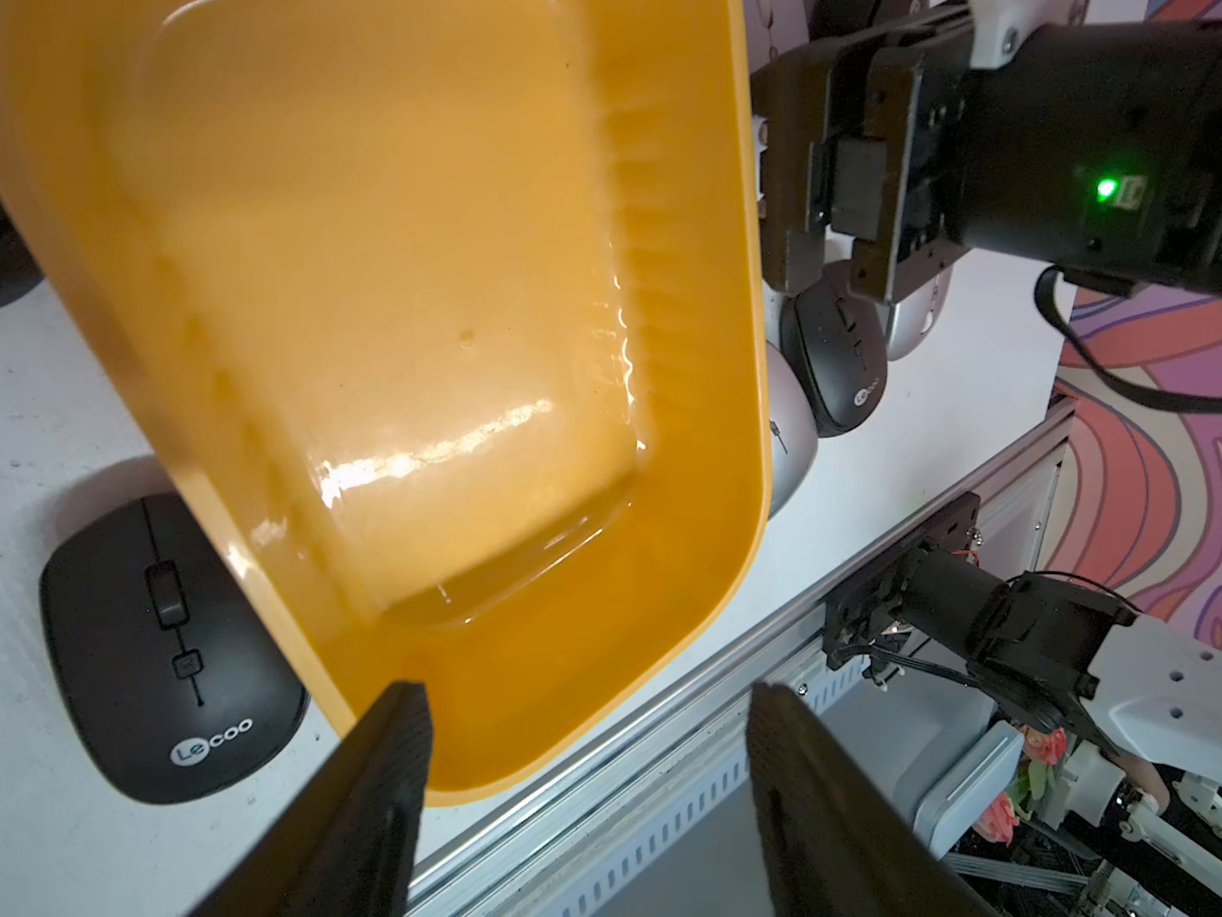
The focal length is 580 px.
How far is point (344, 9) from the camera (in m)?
0.159
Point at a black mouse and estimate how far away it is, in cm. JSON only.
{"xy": [186, 698], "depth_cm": 16.3}
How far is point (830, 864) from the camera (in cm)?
6.6
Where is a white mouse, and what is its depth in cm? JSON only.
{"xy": [792, 438], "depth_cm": 29.4}
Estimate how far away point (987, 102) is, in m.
0.163
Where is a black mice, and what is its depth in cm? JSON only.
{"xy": [832, 341], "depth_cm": 29.5}
